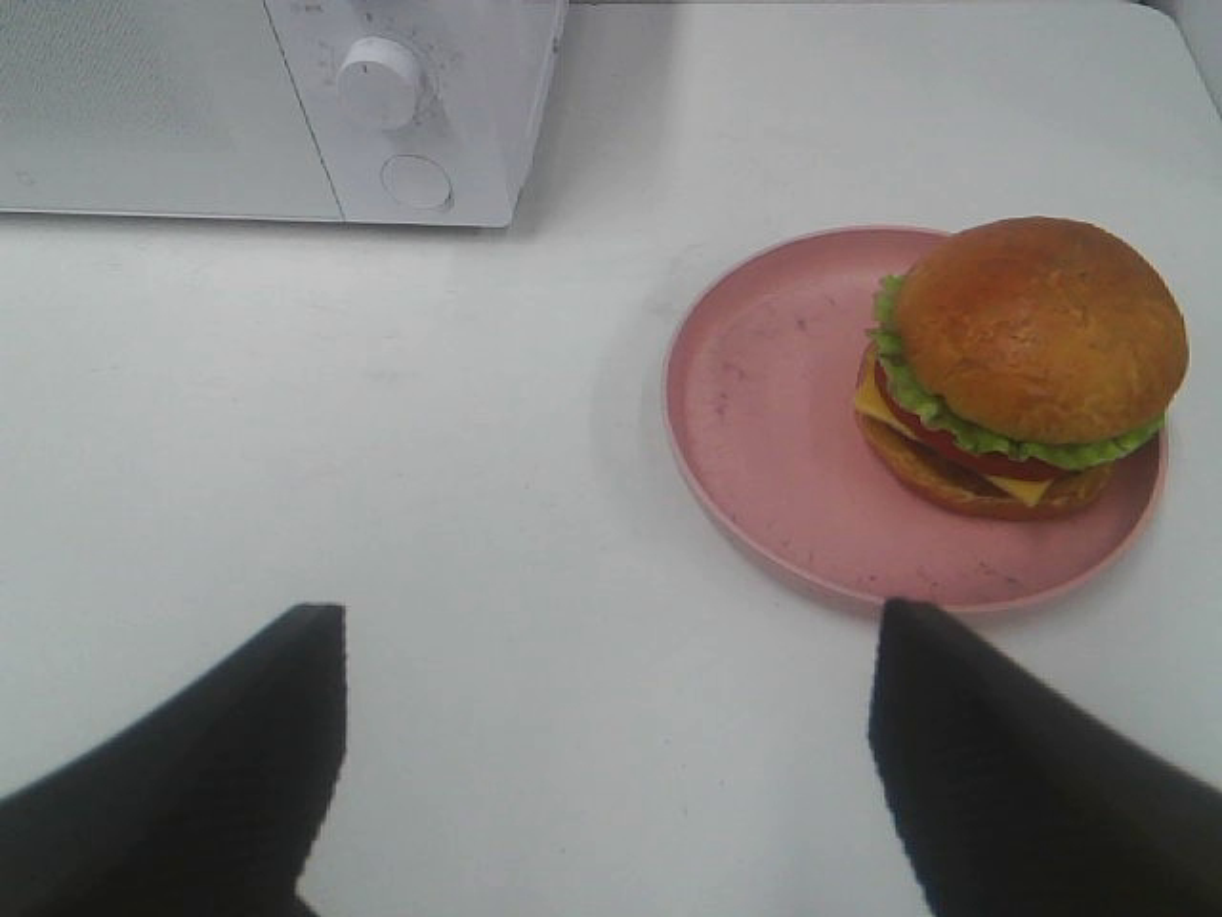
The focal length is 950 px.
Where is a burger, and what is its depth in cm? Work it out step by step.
Location: (1024, 362)
Edge pixels: (993, 517), (1053, 219)
Span in pixels = sqrt((1053 - 993)^2 + (517 - 219)^2) = 304 px
Physical span ≈ 11.8 cm
Distance = focal length * physical span / span in pixels = 950 * 11.8 / 304 = 36.9 cm
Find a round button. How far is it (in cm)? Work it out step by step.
Location: (417, 182)
Edge pixels: (382, 182), (449, 182)
Span in pixels = 449 - 382 = 67 px
Physical span ≈ 3.5 cm
Distance = focal length * physical span / span in pixels = 950 * 3.5 / 67 = 49.6 cm
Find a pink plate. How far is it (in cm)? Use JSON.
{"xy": [778, 463], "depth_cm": 42.7}
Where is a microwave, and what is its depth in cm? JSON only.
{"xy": [249, 109], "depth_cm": 47.1}
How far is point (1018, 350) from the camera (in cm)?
34.4
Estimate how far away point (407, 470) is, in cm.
44.1
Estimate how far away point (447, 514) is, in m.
0.425
